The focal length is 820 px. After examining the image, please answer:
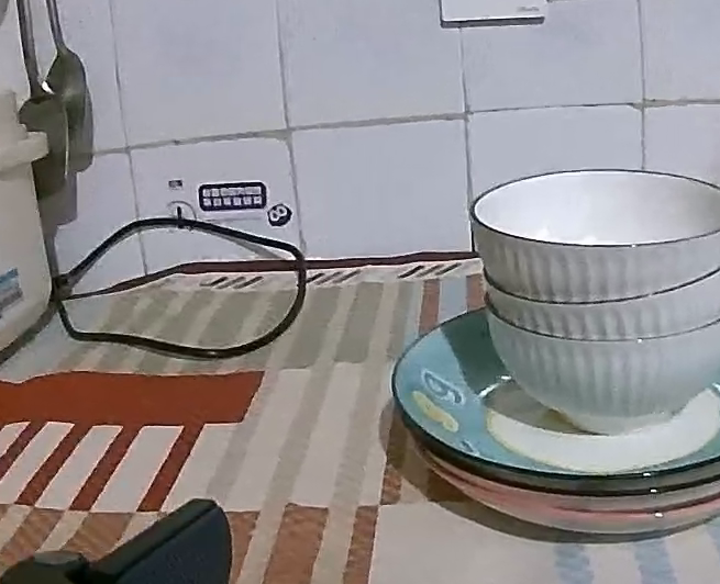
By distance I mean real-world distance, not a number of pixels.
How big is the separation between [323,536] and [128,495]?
0.119 m

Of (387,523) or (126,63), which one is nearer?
(387,523)

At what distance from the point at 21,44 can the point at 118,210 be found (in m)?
0.183

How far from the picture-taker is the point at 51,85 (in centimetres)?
69.9

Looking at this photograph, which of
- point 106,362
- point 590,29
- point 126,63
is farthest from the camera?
point 126,63

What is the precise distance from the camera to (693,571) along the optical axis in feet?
0.976

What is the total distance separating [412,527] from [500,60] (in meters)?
0.439

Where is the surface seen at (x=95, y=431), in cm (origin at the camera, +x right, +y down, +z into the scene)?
(-16.5, 8.4, 48.3)

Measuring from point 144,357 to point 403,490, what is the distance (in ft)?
0.873

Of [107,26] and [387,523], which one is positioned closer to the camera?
[387,523]

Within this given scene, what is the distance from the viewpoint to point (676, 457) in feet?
1.096

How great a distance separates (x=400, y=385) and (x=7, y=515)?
22.2 centimetres

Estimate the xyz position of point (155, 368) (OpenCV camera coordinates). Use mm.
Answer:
(-144, 52, 563)

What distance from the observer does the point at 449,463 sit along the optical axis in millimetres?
327

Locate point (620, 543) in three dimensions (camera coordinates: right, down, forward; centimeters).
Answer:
(10.8, 10.7, 32.2)

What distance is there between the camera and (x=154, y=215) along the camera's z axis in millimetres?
743

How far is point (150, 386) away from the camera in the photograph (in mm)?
534

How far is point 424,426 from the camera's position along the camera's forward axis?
34.9 centimetres

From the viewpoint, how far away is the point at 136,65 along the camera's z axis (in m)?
0.699

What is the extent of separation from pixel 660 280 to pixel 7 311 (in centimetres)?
48.5

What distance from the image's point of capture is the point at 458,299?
2.052 feet

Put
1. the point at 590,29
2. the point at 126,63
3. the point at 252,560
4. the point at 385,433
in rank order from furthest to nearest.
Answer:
1. the point at 126,63
2. the point at 590,29
3. the point at 385,433
4. the point at 252,560

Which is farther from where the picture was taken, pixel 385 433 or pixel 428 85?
pixel 428 85
